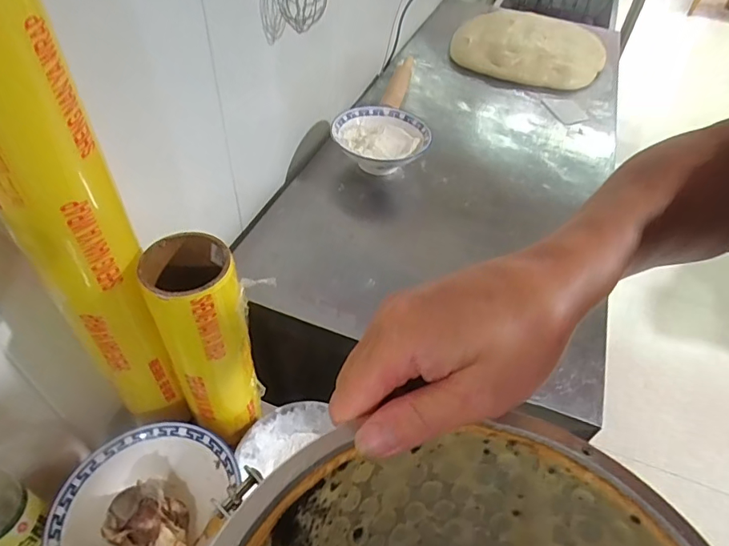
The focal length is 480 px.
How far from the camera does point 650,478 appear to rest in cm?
145.1

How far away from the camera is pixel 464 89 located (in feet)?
4.119

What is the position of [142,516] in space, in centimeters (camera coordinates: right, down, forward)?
(-23.0, 25.2, 50.1)

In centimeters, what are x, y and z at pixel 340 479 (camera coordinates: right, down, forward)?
(-1.1, 9.2, 21.6)

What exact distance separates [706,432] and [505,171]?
1214 millimetres

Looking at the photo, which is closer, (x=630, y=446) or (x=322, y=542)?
(x=322, y=542)

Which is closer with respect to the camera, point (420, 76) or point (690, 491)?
point (420, 76)

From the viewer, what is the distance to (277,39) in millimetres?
744

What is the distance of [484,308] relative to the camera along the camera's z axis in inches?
8.29

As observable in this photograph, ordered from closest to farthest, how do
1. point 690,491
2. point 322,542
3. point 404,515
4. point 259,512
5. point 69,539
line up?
1. point 259,512
2. point 322,542
3. point 404,515
4. point 69,539
5. point 690,491

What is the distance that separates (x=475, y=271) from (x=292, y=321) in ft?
1.732

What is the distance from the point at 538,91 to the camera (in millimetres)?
1276

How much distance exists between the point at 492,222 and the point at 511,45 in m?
0.680

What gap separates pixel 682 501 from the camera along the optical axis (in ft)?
4.664

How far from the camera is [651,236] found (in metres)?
0.270

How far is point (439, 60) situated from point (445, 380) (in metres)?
1.310

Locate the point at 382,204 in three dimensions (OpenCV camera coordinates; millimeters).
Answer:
(35, -134, 950)

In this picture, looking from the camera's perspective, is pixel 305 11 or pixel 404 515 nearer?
pixel 404 515

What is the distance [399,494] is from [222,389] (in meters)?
0.387

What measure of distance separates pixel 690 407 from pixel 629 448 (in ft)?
1.031

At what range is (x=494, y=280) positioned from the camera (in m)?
0.223

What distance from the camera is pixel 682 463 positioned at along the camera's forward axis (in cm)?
147.3

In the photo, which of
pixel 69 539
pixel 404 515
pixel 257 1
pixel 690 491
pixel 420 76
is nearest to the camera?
pixel 404 515
